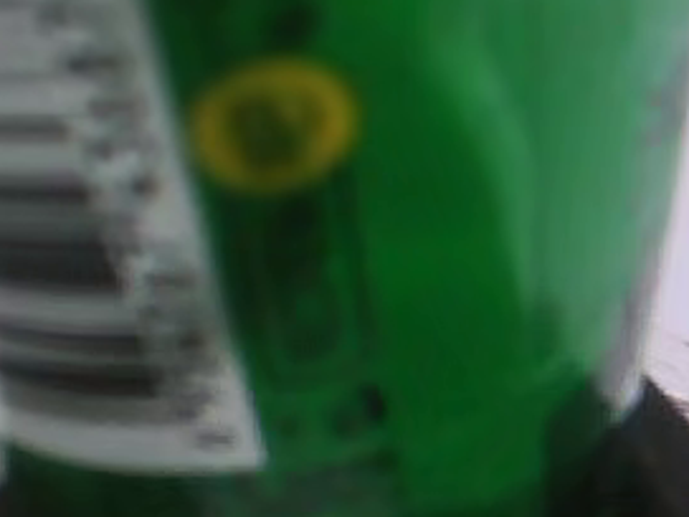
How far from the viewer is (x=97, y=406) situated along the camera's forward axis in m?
0.074

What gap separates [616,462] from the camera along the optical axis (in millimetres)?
96

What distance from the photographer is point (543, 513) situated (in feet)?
0.295

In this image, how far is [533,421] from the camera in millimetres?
82
